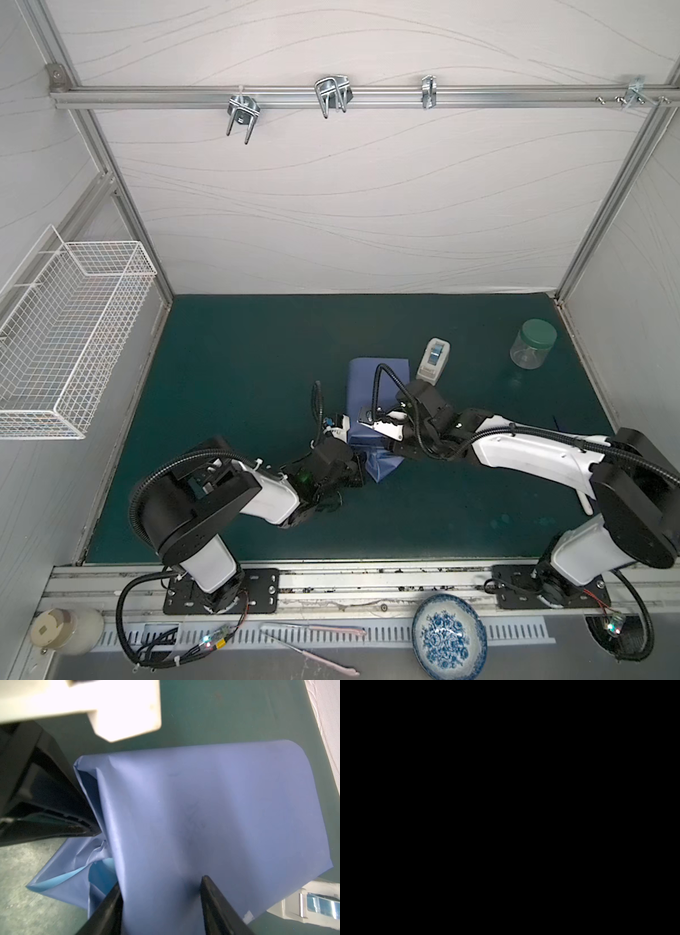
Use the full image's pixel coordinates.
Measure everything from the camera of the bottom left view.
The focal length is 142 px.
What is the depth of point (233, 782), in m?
0.123
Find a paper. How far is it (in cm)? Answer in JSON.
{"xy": [207, 801], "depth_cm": 10.8}
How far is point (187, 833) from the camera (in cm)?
9.7
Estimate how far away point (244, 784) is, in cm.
12.8
